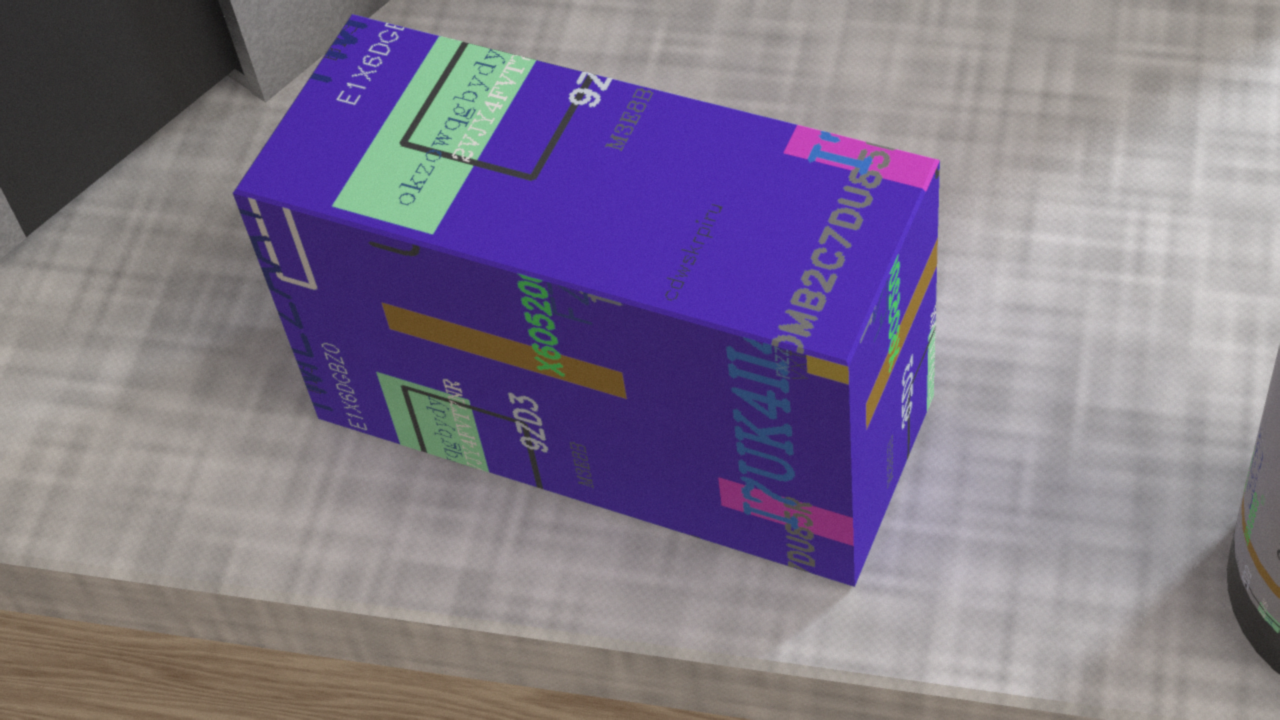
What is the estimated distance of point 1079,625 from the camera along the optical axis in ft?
1.623

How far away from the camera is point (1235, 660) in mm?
486

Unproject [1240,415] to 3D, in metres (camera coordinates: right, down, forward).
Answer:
(0.145, 0.013, 0.524)

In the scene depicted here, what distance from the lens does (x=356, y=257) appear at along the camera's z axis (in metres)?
0.477

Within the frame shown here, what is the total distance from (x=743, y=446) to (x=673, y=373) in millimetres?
26

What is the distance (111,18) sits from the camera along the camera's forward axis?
56.9cm

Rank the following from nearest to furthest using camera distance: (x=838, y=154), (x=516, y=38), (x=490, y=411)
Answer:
(x=838, y=154), (x=490, y=411), (x=516, y=38)

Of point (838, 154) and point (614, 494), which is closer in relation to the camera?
point (838, 154)

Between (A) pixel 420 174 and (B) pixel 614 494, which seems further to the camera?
(B) pixel 614 494

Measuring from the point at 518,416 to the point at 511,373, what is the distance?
0.018 m

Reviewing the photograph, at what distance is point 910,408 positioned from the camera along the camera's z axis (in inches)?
20.06

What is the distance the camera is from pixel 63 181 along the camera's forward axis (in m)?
0.586

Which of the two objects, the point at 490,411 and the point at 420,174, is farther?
the point at 490,411

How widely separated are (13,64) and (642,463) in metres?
0.195

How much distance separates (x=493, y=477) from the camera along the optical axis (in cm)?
53.4

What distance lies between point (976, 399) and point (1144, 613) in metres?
0.070

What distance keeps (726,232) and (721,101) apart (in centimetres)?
15.1

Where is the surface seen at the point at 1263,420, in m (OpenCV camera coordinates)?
(0.129, 0.013, 0.449)

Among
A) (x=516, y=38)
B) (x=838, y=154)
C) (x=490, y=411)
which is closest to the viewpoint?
(x=838, y=154)

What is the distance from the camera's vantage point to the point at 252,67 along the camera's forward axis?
60.5 cm

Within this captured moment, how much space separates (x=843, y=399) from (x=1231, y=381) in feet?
0.440

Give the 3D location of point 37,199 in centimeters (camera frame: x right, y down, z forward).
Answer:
(-16.2, -4.3, 58.2)

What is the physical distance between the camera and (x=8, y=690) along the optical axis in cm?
159.8
